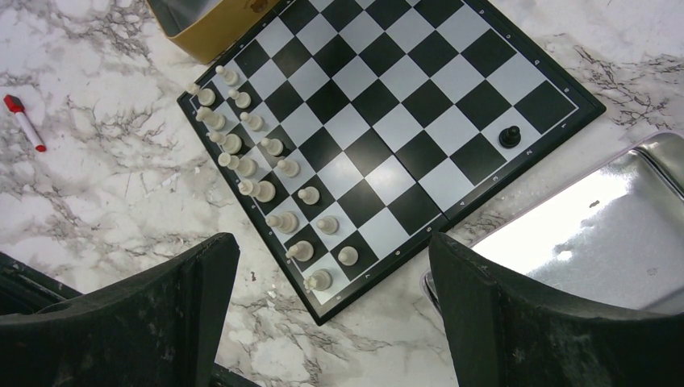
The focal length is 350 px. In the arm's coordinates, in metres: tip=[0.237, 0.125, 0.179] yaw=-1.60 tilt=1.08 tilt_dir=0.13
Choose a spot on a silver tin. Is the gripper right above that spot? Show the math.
Silver tin: pixel (613, 226)
Spot straight below the gripper: (391, 250)
Error right in the picture ≈ 0.164 m
Error up in the picture ≈ 0.015 m
Picture right, in the arm's axes = (cos(yaw), sin(yaw)) = (cos(-1.60), sin(-1.60)) = (-0.029, -1.000)
Picture up, in the arm's axes = (-sin(yaw), cos(yaw)) = (1.000, -0.029)
Move = error right × picture right + error up × picture up = 0.164 × (-0.029, -1.000) + 0.015 × (1.000, -0.029) = (0.010, -0.164) m
Target = tip + move = (0.237, 0.125) + (0.010, -0.164) = (0.247, -0.039) m
Length of the move = √(0.010² + (-0.164)²) = 0.164 m
Lined up (within 0.02 m)? 0.164 ≥ 0.02, so no
